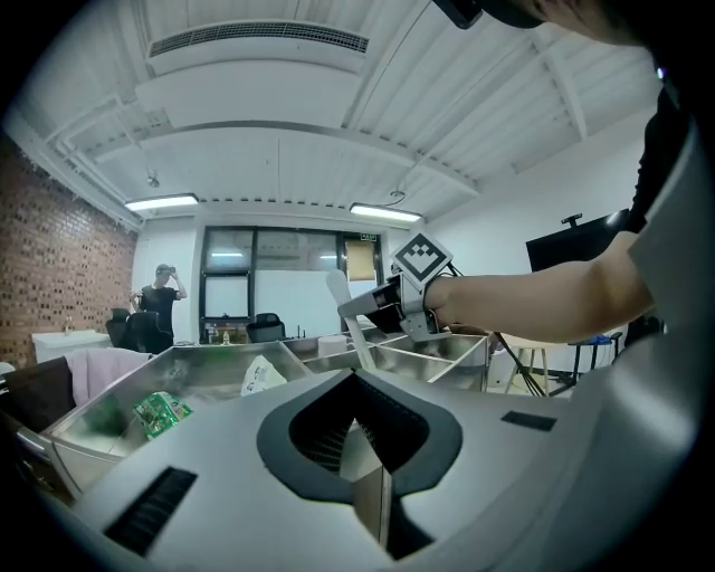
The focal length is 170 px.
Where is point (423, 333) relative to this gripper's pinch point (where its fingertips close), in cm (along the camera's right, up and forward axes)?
(8.7, -1.5, 11.3)

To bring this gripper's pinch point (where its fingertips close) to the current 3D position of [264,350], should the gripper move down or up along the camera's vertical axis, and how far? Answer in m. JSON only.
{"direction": "down", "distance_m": 0.159}

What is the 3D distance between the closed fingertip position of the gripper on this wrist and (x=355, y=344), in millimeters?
195

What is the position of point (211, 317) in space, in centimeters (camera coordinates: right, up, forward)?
(-245.2, -56.5, 232.4)

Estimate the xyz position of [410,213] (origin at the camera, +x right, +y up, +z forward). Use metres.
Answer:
(0.891, 1.166, 2.588)

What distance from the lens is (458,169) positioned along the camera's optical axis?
2038 mm

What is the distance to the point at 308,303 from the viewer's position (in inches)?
119.46

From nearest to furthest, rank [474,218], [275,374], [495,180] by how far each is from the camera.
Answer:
[275,374] < [495,180] < [474,218]

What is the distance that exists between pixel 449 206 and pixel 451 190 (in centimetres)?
49.6

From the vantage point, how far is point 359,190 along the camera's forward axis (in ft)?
8.472

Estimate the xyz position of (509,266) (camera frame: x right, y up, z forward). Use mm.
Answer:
(2335, 277, 2039)

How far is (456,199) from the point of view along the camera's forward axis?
2.763 meters

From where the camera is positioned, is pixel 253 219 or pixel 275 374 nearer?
pixel 275 374

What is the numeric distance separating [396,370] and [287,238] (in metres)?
3.198

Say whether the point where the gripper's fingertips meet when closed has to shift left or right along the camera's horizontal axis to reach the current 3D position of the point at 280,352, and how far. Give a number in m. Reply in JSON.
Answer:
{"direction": "left", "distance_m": 0.234}

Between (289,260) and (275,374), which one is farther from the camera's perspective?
(289,260)

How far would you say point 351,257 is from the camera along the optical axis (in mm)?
3465

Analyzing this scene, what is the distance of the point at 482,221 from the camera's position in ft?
7.869

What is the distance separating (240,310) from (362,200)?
289.3cm

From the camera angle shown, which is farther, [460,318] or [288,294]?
[288,294]

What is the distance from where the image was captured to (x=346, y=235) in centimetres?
349.2

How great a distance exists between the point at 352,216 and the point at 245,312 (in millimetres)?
2655

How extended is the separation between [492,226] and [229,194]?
4.300m

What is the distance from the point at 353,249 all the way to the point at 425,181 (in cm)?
188.1

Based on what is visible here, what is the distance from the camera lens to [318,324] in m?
3.038

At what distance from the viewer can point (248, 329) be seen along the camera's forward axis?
5.585ft

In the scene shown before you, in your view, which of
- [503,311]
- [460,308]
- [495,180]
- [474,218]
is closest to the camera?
[503,311]
